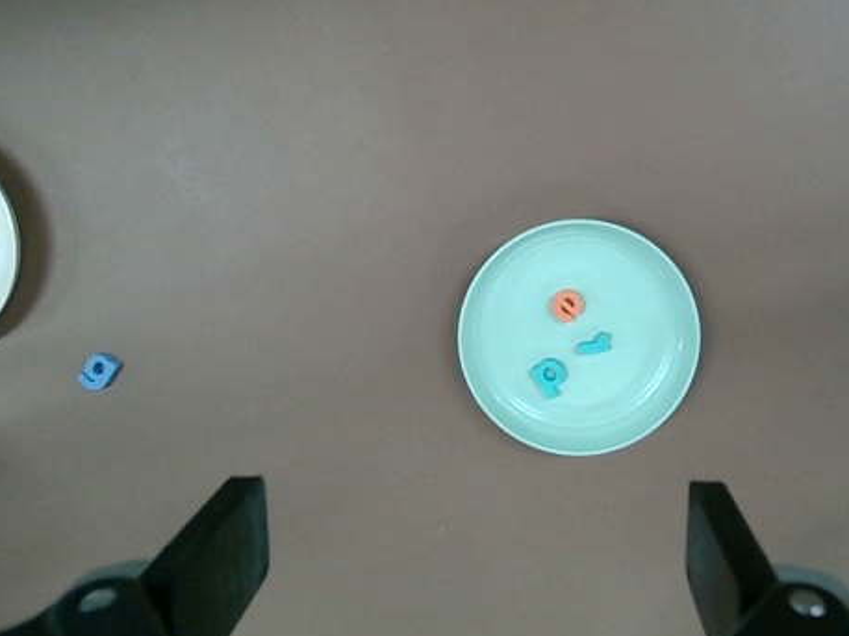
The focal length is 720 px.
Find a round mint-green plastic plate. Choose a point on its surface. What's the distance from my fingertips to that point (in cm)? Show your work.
Where the fingertips would meet: pixel (483, 497), depth ~ 16.4 cm
Round mint-green plastic plate: pixel (620, 392), depth ~ 61.3 cm
Ahead = object depth - fingertip depth = 61.3 - 16.4 = 44.9 cm
Right of the fingertips ~ 8.7 cm
Down from the fingertips ~ 7.3 cm
Distance = sqrt(ahead**2 + right**2 + down**2) = sqrt(44.9**2 + 8.7**2 + 7.3**2) = 46.3 cm
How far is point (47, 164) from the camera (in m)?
0.61
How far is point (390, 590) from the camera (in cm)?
63.9
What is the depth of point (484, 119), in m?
0.59
